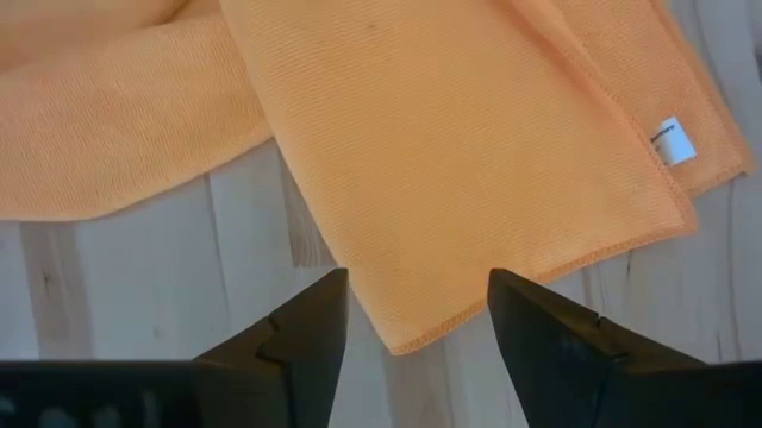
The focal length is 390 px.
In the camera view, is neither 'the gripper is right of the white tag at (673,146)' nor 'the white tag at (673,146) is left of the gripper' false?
No
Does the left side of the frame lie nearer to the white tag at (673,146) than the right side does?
No
